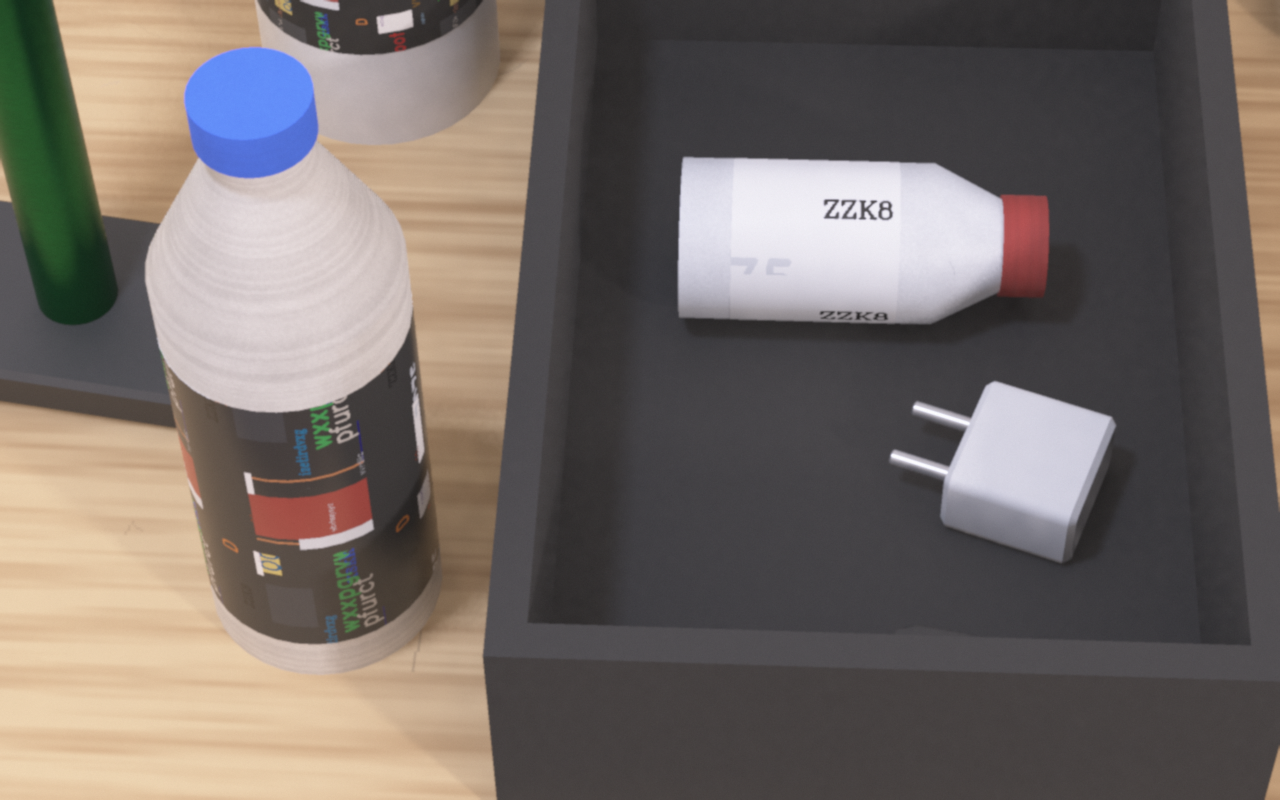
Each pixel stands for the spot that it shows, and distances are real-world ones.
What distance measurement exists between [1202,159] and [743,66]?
17.7 centimetres

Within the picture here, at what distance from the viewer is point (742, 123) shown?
971mm

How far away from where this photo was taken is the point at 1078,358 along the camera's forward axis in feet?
2.982

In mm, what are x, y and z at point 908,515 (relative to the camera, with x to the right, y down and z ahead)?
(76, 33, 874)

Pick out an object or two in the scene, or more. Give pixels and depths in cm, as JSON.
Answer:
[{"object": "bottle", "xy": [850, 241], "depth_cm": 88.4}]

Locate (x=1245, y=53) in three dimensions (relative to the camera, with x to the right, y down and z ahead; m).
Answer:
(0.196, -0.112, 0.991)

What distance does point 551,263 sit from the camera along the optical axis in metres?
0.840

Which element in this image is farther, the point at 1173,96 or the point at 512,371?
the point at 1173,96

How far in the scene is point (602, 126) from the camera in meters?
0.971

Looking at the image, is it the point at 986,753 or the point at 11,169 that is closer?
the point at 986,753

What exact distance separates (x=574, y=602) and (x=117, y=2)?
0.950 feet

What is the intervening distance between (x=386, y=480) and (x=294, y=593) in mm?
46

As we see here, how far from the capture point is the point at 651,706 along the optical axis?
773 millimetres

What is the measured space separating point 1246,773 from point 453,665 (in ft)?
0.712

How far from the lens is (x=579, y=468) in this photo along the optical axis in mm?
886

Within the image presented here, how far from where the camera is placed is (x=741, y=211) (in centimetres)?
88.6

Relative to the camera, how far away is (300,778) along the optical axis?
825mm

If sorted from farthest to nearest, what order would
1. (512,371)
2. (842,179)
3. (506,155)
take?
1. (506,155)
2. (842,179)
3. (512,371)
